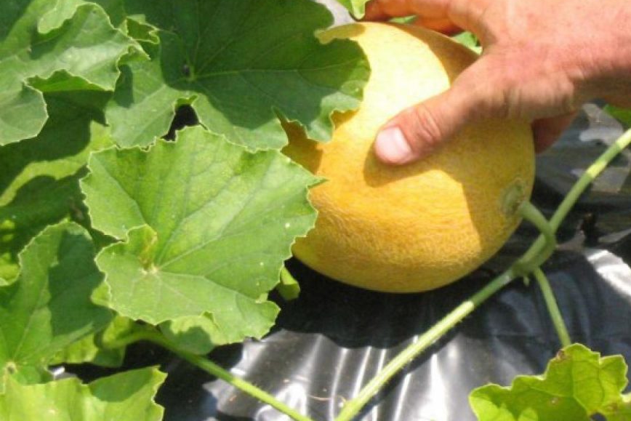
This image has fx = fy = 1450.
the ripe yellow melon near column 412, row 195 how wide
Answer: Best guess: 14.4 cm.
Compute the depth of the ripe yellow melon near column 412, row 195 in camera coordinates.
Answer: The depth is 78.1 cm.
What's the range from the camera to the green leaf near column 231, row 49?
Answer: Somewhere near 77.6 cm.
